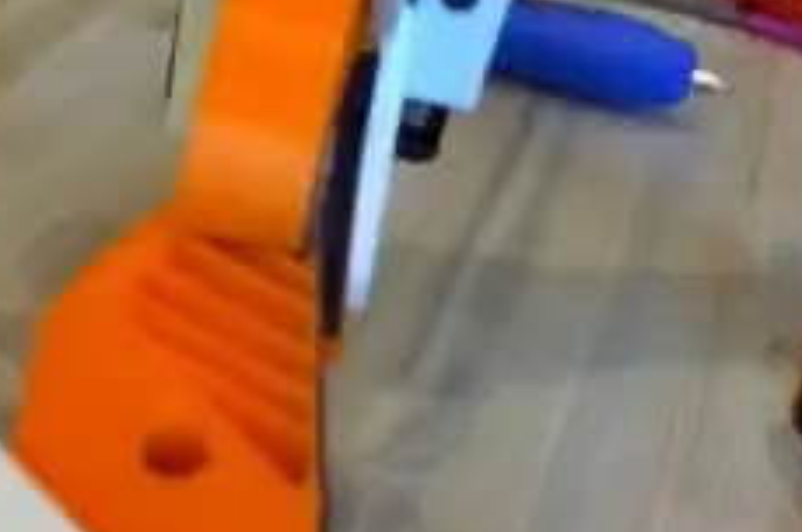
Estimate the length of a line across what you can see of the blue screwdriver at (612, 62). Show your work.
Physical size ≈ 4.7 cm
Edge pixels: (600, 107), (626, 16)
Size in pixels = sqrt((626 - 600)^2 + (107 - 16)^2) = 95 px
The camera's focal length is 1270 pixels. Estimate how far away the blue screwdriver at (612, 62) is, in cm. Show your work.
Depth = focal length * physical size / size in pixels = 1270 * 4.7 / 95 = 62.8 cm
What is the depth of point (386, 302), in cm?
49.4
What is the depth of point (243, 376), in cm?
14.6
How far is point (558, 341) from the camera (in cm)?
49.1
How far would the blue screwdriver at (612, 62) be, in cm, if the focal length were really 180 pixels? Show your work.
Depth = focal length * physical size / size in pixels = 180 * 4.7 / 95 = 8.9 cm
